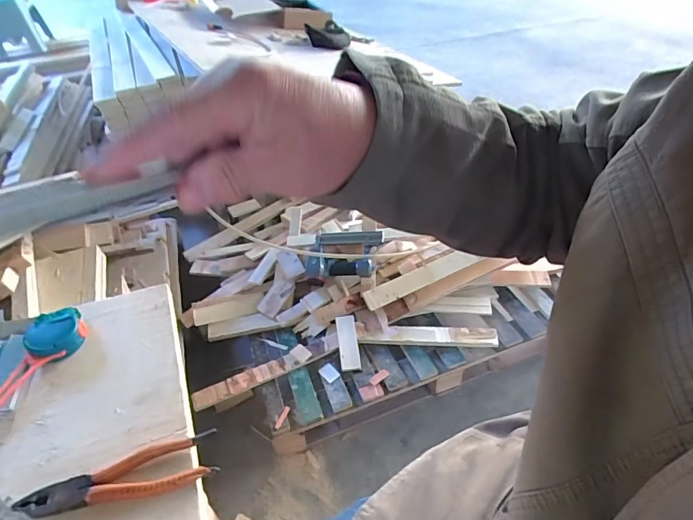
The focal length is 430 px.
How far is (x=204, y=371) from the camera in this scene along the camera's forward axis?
4.013ft

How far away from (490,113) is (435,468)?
1.254 ft

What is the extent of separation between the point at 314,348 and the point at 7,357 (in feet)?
2.275

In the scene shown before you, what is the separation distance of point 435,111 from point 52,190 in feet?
3.666

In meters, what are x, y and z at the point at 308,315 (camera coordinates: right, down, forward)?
(-0.105, 0.156, 1.207)

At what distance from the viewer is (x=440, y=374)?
1.098 m

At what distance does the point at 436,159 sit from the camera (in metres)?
0.274

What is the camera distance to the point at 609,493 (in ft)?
0.720

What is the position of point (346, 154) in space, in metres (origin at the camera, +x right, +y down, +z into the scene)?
(0.000, -0.059, 0.240)

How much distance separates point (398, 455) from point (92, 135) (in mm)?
2005

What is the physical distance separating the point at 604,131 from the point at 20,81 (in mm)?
2774

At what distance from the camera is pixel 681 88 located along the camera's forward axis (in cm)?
23.8

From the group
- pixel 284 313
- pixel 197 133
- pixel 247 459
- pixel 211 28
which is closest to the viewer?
pixel 197 133

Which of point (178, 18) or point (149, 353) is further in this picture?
point (178, 18)

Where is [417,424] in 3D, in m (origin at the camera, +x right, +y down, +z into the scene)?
(0.179, 0.411, 1.083)

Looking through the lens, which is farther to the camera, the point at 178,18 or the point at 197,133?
the point at 178,18

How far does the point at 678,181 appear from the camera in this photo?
0.226m

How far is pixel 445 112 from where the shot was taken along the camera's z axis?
0.891 feet

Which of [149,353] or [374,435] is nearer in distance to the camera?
[149,353]

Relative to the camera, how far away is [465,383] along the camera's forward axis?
46.91 inches

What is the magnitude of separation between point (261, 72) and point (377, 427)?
104.2 centimetres

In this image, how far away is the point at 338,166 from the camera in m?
0.243

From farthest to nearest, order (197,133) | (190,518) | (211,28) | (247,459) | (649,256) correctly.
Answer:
1. (211,28)
2. (247,459)
3. (190,518)
4. (649,256)
5. (197,133)
